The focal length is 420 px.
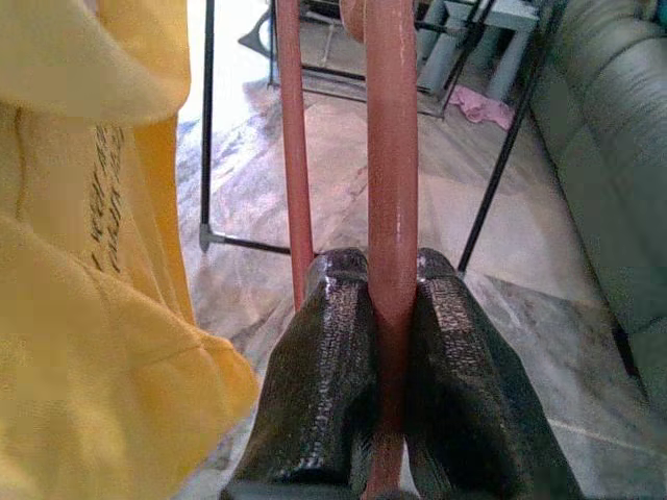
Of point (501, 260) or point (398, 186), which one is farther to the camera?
point (501, 260)

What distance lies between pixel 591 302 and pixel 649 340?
0.171 m

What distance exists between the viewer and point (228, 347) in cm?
28.3

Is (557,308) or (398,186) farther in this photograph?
(557,308)

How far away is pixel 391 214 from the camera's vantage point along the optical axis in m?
0.072

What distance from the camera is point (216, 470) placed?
0.676m

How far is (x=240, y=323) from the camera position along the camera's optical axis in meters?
0.842

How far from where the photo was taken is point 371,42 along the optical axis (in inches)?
2.96

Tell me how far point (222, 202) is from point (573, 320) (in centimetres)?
87.5

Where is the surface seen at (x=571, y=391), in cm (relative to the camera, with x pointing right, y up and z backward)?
(49.1, -30.5, -86.5)

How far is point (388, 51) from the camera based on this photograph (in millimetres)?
74

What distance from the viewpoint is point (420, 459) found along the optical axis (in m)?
0.065

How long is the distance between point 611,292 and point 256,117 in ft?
3.425

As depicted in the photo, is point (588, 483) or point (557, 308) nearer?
point (588, 483)

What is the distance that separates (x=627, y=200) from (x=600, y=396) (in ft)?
1.361

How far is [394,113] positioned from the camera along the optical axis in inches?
2.86

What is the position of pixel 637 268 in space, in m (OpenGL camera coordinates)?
(0.632, -0.053, -0.874)

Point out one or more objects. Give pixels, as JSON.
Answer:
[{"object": "red hanger", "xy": [393, 156]}]
